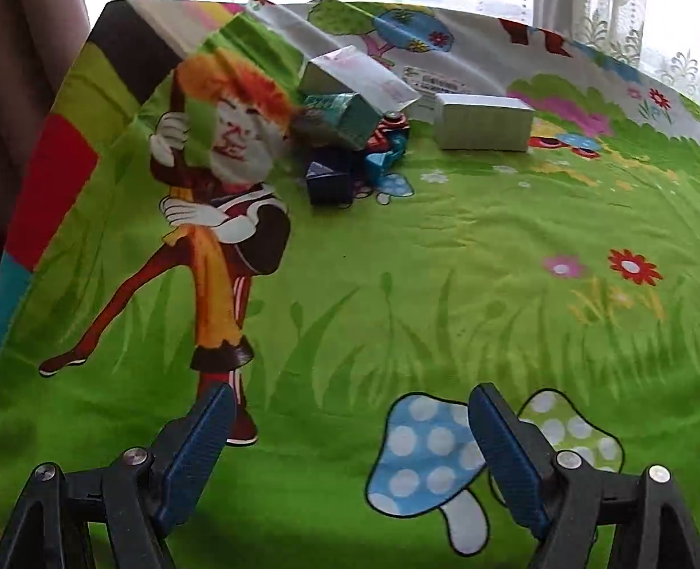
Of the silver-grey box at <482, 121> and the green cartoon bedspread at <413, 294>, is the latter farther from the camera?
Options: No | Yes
No

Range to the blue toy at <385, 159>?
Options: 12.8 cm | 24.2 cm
24.2 cm

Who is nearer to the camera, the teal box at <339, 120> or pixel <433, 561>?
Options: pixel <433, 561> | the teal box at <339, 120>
pixel <433, 561>

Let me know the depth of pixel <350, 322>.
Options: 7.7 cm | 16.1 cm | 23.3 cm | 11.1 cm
16.1 cm

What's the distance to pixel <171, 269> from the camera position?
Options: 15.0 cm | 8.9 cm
15.0 cm

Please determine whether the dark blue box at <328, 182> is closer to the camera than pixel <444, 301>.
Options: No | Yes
No

